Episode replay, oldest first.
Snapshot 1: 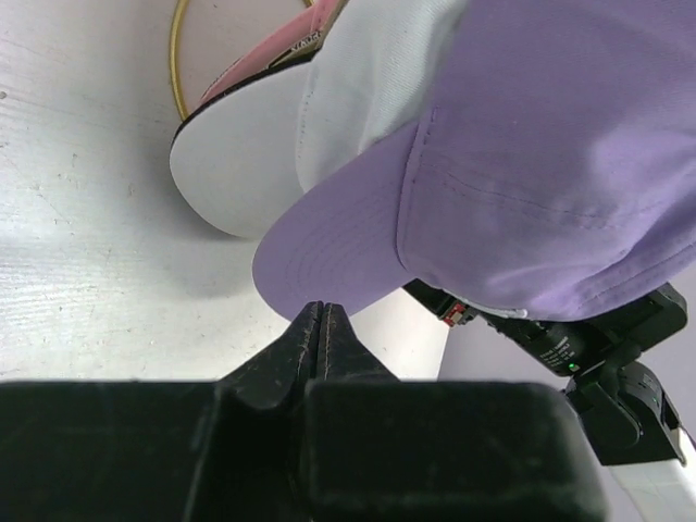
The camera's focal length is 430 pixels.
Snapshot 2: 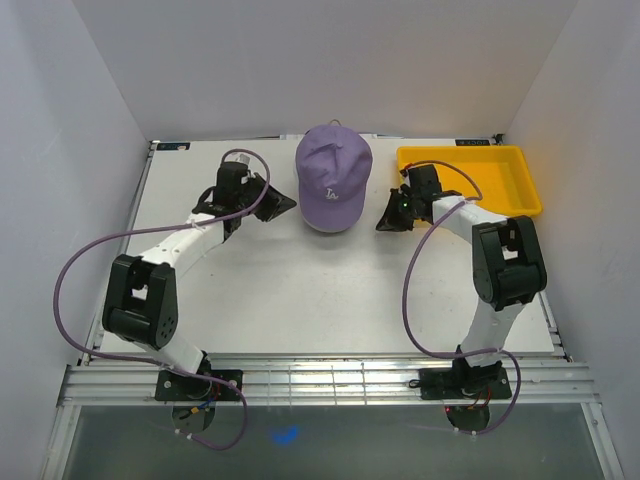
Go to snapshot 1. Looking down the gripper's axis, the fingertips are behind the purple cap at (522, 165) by three centimetres.
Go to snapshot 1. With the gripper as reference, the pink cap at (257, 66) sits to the left.
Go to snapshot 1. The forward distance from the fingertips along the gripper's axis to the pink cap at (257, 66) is ten centimetres.
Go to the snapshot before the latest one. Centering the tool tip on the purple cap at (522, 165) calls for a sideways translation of six centimetres to the right.
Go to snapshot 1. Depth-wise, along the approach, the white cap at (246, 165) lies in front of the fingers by nine centimetres.
